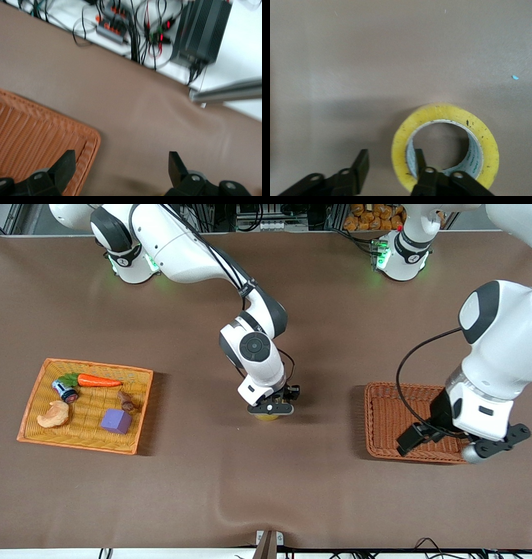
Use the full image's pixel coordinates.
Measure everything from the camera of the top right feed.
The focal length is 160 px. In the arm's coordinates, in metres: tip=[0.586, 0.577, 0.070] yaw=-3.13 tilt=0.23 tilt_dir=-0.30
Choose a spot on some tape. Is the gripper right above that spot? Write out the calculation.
Tape: pixel (446, 147)
Where the gripper would land: (391, 156)
Offset right in the picture ≈ 0.057 m
Offset up in the picture ≈ -0.006 m (measured in the arm's xy plane; from this camera angle, the point appears above the landing spot)
Picture right, in the arm's axes = (cos(yaw), sin(yaw)) = (cos(-3.13), sin(-3.13)) = (-1.000, -0.012)
Picture up, in the arm's axes = (-sin(yaw), cos(yaw)) = (0.012, -1.000)
Move = offset right · picture right + offset up · picture up = 0.057 · (-1.000, -0.012) + (-0.006) · (0.012, -1.000) = (-0.057, 0.005) m
Goal = tip + move = (0.586, 0.577) + (-0.057, 0.005) = (0.529, 0.582) m
Distance to move = √((-0.057)² + 0.005²) = 0.057 m
Lined up (within 0.02 m)? 0.057 ≥ 0.02, so no
